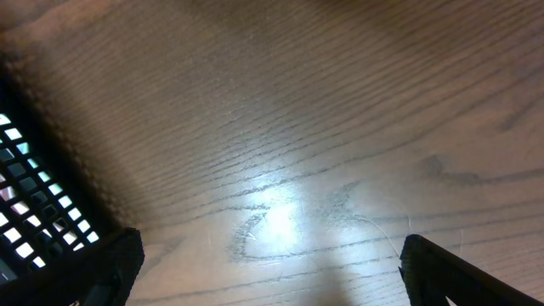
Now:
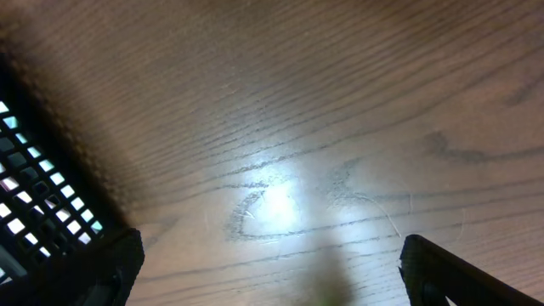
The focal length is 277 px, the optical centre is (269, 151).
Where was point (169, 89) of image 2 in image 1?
[175, 116]
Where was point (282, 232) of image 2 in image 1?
[284, 253]
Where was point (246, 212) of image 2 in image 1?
[249, 234]
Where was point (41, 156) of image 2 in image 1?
[50, 180]
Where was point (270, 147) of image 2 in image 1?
[272, 171]
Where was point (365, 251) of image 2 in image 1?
[365, 272]
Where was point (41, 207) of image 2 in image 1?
[49, 231]
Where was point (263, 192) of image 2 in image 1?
[264, 214]
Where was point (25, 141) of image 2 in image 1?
[36, 166]
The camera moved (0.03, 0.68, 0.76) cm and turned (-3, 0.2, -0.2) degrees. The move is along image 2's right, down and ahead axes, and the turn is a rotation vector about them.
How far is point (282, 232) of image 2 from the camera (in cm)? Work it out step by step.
Match in image 1: (284, 253)
Lens distortion: small
With the camera's turn undone = (284, 253) rotated by (3, -0.2, 0.2) degrees = (282, 237)
Shift in y = 237 - 232 = 5 px, too small to triangulate
Depth by eye ~ 23.5 cm
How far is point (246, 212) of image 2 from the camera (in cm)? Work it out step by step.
Match in image 1: (249, 234)
Lens distortion: small
With the camera's turn undone = (249, 234) rotated by (3, -0.2, 0.2) degrees = (248, 218)
Shift in y = 218 - 212 = 6 px, too small to triangulate
Depth by eye ~ 23.2 cm
